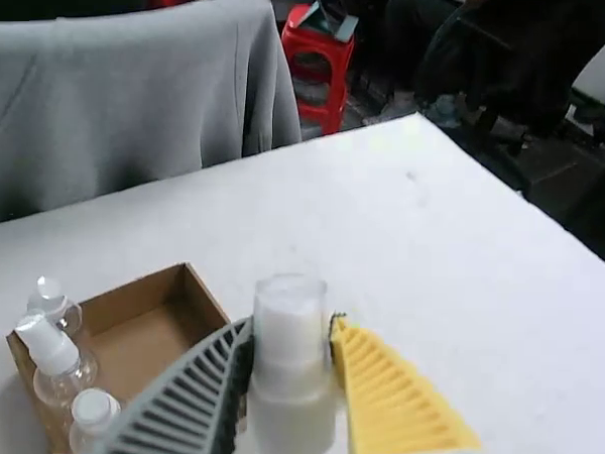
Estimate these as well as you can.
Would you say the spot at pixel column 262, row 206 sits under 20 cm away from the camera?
no
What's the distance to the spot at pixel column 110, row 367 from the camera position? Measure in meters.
0.402 m
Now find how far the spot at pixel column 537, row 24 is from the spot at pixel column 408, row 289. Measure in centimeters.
131.1 cm
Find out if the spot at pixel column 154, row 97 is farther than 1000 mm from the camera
no
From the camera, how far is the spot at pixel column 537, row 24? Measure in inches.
56.9 in
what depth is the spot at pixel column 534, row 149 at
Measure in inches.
86.2 in
